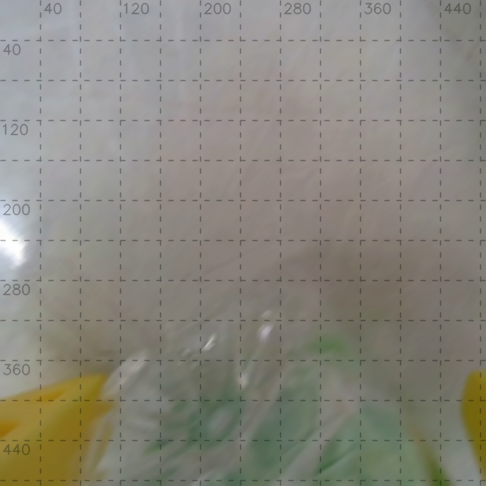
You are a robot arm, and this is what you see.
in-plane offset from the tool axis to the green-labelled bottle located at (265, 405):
1 cm to the left; 1 cm down
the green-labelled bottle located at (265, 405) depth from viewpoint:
10 cm
